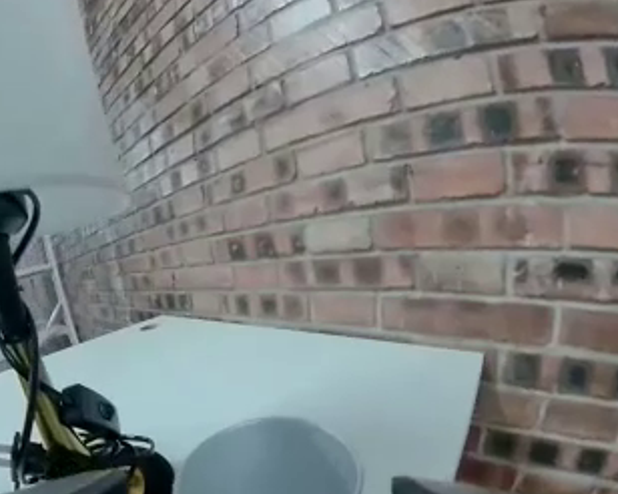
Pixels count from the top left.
estimated 3D distance, the surface at column 434, row 416 to the surface at column 229, row 175 (centimeters): 53
z offset the surface at column 229, row 175 from the surface at column 324, row 340 (centimeters): 12
the surface at column 470, row 320 depth value (centimeters): 38
the surface at column 69, row 334–the surface at column 1, row 209 distance (centimeters): 200
the surface at column 434, row 416/the surface at column 279, row 53 farther from lens: surface at column 279, row 53
distance camera to the surface at column 1, row 209 (centimeters): 10
